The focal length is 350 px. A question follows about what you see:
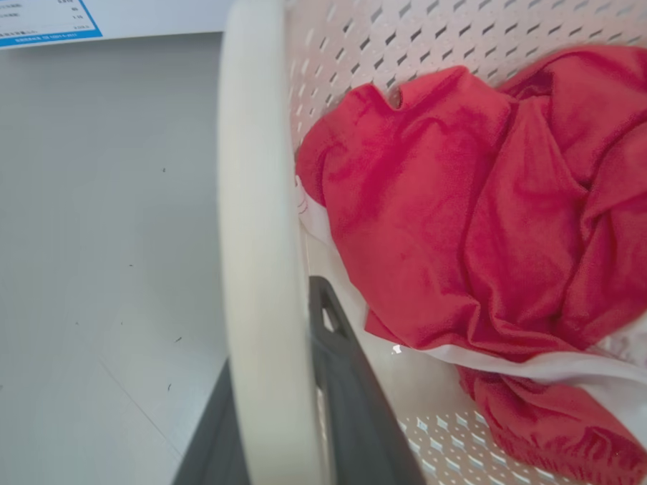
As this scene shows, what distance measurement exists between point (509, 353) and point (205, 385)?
0.160 m

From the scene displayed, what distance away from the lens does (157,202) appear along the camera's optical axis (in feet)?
0.620

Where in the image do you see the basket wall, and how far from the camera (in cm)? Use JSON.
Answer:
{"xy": [418, 31], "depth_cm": 15.3}

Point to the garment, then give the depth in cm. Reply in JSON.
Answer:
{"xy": [489, 203], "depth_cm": 18.2}

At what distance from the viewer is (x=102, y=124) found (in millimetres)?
182

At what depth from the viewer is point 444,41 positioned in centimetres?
16.3

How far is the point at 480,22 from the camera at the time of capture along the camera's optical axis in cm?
15.8

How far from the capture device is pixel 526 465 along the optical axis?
16.0 centimetres

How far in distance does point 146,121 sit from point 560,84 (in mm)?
217

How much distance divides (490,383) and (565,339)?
0.131ft

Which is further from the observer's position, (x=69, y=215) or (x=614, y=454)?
(x=69, y=215)

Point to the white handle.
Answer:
(253, 203)

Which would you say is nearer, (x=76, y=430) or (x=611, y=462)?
(x=611, y=462)

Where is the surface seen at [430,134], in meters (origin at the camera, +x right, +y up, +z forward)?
(0.057, 0.058, 0.189)

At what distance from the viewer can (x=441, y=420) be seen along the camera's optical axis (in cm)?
19.1

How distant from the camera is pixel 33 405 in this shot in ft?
0.582

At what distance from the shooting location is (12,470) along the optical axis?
0.176 metres

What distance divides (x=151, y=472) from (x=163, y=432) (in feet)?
0.078

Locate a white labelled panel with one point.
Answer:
(61, 10)

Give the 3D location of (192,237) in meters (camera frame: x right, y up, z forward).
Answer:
(-0.074, 0.003, 0.193)

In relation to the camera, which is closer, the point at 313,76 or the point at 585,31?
the point at 313,76
